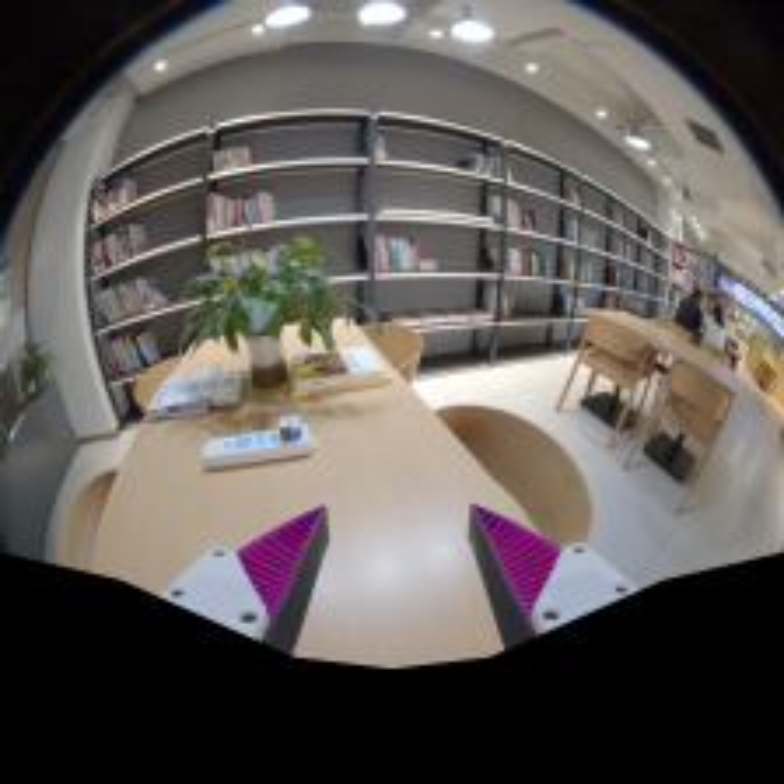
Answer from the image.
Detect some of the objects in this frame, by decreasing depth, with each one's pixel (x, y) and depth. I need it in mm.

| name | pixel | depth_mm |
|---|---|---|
| bookshelf | [523, 239] | 2417 |
| wooden chair | [610, 351] | 1503 |
| wooden chair | [400, 344] | 1189 |
| wooden chair | [148, 383] | 803 |
| book | [341, 369] | 701 |
| green potted plant | [253, 299] | 549 |
| wooden chair | [551, 488] | 511 |
| white power strip | [218, 453] | 446 |

